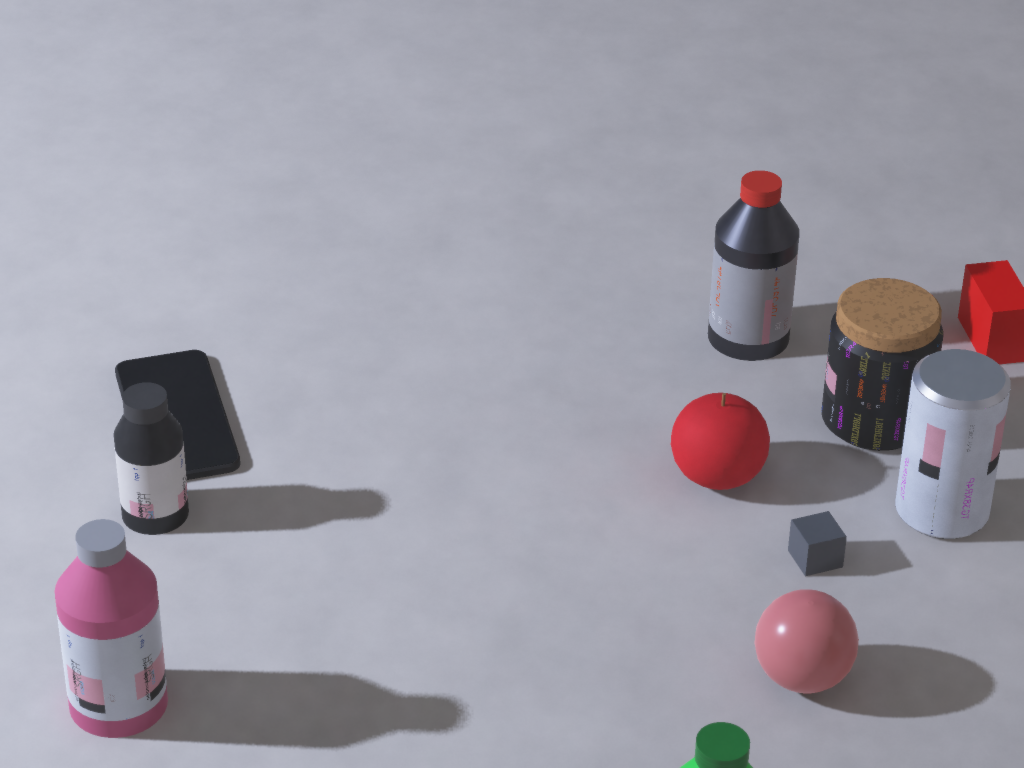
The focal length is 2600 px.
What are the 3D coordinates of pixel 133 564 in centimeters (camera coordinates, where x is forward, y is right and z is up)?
(160.0, -23.3, -11.1)

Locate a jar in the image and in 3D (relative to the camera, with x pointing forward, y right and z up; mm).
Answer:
(877, 359), at (1832, 258, 17)

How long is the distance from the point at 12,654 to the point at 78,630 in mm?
130

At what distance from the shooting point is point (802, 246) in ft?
6.87

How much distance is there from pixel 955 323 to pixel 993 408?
0.28 metres

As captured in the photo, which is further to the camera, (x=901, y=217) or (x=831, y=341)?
(x=901, y=217)

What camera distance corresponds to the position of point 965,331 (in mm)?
2004

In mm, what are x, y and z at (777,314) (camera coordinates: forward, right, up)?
(1950, 199, 52)

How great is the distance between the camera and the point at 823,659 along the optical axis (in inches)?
64.81

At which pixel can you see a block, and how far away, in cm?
(817, 543), 176.2 cm

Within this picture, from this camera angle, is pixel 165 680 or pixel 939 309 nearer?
pixel 165 680

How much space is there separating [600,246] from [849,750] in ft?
1.89

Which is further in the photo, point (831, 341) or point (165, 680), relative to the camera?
point (831, 341)

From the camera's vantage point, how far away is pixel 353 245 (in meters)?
2.09

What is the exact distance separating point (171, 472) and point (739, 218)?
1.513 feet

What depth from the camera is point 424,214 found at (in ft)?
6.96

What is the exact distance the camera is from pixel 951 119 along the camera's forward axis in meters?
2.25

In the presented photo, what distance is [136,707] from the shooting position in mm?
1637

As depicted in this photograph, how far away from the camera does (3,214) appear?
211.4cm
